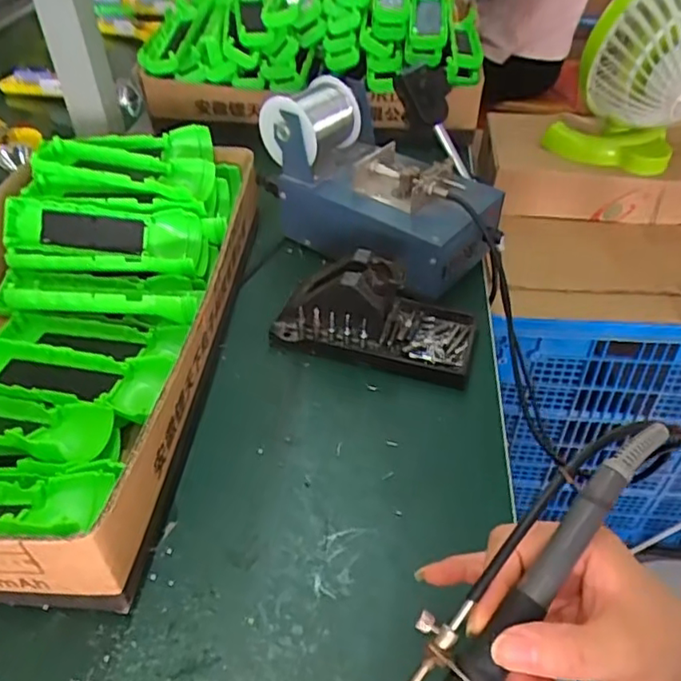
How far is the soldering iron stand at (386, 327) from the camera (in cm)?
48.6
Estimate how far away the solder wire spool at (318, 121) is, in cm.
55.8
